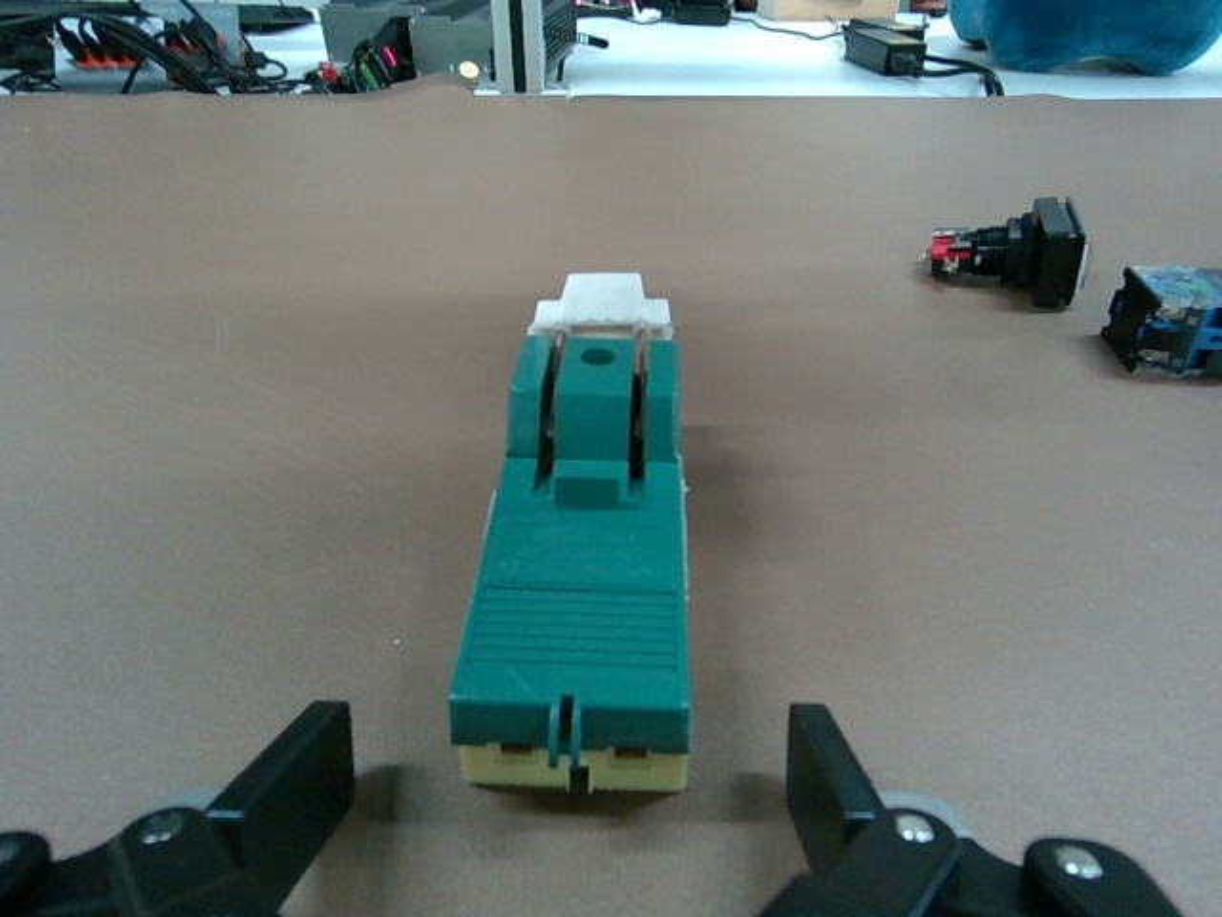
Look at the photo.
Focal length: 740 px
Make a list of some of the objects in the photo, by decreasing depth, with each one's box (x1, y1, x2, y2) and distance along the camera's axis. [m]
blue electrical component: [1102, 266, 1222, 376], 0.271 m
blue electrical component: [449, 275, 689, 791], 0.137 m

